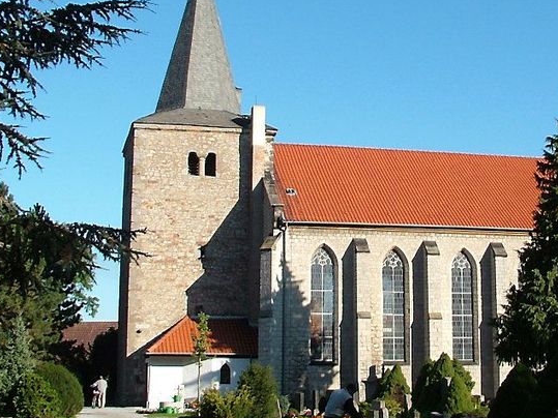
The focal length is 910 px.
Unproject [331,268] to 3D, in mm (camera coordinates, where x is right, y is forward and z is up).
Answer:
(2225, 38183, -2502)

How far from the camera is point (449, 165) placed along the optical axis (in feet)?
144

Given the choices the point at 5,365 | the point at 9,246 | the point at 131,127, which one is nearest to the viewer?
the point at 9,246

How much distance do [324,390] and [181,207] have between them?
10744 mm

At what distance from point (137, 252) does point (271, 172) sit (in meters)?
29.6

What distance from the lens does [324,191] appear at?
40.2 m

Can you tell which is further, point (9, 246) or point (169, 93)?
point (169, 93)

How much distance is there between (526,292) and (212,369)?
47.5ft

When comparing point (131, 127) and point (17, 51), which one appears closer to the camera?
point (17, 51)

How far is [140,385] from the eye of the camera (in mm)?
39063

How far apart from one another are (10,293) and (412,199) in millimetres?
29275

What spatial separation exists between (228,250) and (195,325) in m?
3.97

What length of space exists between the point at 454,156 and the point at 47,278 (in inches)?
1394

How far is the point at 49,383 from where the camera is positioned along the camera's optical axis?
29524mm

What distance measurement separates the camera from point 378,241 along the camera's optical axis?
127ft

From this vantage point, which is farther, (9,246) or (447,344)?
(447,344)

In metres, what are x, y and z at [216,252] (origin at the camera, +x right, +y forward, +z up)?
(-2.76, 41.06, -1.97)

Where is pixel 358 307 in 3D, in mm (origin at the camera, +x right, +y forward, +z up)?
(3266, 37099, -4049)

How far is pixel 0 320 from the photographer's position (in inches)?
525

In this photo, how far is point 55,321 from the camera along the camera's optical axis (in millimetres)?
44687

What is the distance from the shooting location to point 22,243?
35.4ft

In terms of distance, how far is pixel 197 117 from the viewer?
4178 cm

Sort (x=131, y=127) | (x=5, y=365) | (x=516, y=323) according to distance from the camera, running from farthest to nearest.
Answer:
(x=131, y=127) → (x=5, y=365) → (x=516, y=323)
